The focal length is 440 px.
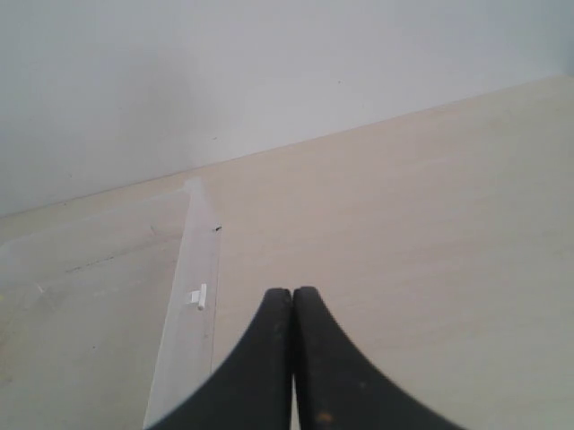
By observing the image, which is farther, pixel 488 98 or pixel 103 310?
pixel 488 98

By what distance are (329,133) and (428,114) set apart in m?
0.150

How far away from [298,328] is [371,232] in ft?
1.213

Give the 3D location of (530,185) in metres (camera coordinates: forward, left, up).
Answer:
(0.456, -0.250, 0.012)

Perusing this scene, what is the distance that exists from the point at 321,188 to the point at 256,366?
1.590ft

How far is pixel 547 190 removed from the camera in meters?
0.443

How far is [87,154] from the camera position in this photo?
702 millimetres

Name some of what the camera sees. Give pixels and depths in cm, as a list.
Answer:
- small white latch (198, 296): 38.6 cm

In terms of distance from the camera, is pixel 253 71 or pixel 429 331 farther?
pixel 253 71

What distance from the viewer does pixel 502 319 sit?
1.078 ft

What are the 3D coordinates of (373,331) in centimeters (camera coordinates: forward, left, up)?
(34.8, -6.9, -10.6)

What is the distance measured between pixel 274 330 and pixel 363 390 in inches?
1.04

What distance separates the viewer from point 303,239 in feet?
1.560

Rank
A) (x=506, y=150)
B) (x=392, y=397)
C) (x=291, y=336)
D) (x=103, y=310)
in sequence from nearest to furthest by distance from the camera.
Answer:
(x=392, y=397) → (x=291, y=336) → (x=103, y=310) → (x=506, y=150)

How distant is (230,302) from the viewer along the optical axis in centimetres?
42.0

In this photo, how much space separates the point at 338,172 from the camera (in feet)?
1.919

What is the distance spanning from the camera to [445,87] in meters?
0.663

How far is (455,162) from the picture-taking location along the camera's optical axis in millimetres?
529
